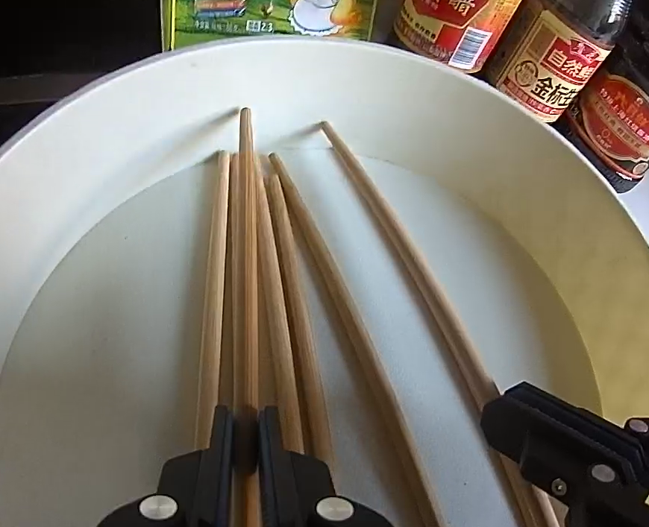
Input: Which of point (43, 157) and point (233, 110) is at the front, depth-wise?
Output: point (43, 157)
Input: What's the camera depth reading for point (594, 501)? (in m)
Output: 0.089m
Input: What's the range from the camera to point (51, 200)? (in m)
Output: 0.135m
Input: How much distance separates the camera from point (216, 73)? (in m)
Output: 0.156m
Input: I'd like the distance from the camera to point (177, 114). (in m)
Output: 0.160m
